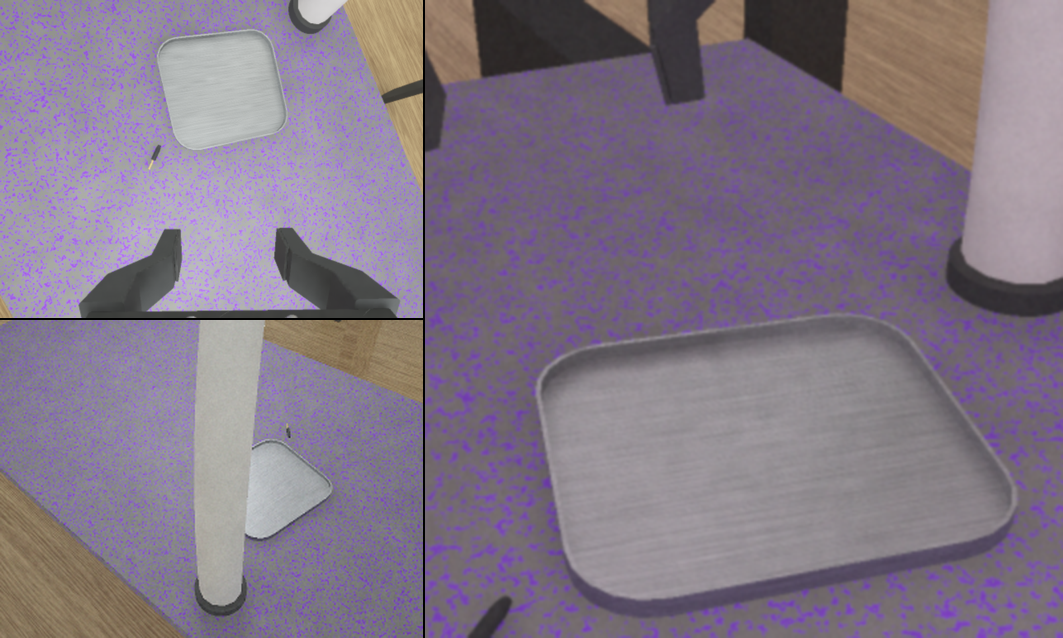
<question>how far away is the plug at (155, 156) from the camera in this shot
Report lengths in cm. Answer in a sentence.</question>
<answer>The depth of the plug at (155, 156) is 37.2 centimetres.</answer>
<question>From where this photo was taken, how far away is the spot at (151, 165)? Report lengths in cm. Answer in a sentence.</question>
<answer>From the viewpoint of this photo, the spot at (151, 165) is 37.4 centimetres away.</answer>
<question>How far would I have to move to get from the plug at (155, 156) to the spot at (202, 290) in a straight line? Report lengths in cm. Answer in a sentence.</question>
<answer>Between the plug at (155, 156) and the spot at (202, 290), the distance is 25.6 centimetres.</answer>
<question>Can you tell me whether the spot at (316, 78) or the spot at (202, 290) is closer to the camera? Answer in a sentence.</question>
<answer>Looking at the spot at (316, 78) and the spot at (202, 290), what sits nearer the lens is the spot at (202, 290).</answer>
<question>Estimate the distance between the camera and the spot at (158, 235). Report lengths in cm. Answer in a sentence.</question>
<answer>Relative to the camera, the spot at (158, 235) sits at a depth of 37.7 centimetres.</answer>
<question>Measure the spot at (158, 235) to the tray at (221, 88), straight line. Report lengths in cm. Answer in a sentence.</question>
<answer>The direct distance between the spot at (158, 235) and the tray at (221, 88) works out to 29.0 centimetres.</answer>
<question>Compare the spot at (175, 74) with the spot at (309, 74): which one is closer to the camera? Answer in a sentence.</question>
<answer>Between the spot at (309, 74) and the spot at (175, 74), the nearer to the camera turns out to be the spot at (175, 74).</answer>
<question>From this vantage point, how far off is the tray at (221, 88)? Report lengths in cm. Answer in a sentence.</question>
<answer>The camera sees the tray at (221, 88) at a depth of 40.5 centimetres.</answer>
